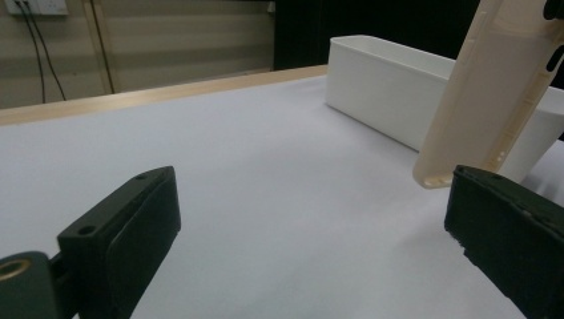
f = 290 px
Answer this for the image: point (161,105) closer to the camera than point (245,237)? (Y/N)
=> N
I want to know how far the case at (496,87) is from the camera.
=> 20.0 cm
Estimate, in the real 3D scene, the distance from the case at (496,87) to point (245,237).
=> 21.1 cm
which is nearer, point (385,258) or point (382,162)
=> Point (385,258)
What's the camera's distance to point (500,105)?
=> 20.9 cm
